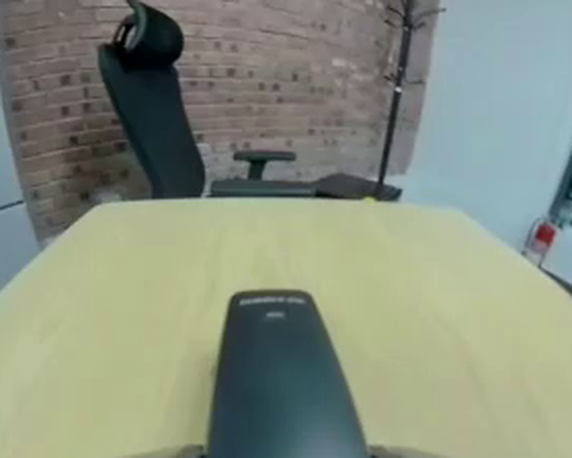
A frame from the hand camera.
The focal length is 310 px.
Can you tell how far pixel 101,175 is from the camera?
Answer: 117.8 centimeters
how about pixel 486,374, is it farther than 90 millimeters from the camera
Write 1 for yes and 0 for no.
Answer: 1
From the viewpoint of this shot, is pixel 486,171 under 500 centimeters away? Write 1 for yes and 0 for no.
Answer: 1
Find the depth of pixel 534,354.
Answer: 19.1 centimeters
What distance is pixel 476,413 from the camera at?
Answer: 14.4 centimeters
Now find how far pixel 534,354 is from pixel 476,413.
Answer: 9.6 centimeters
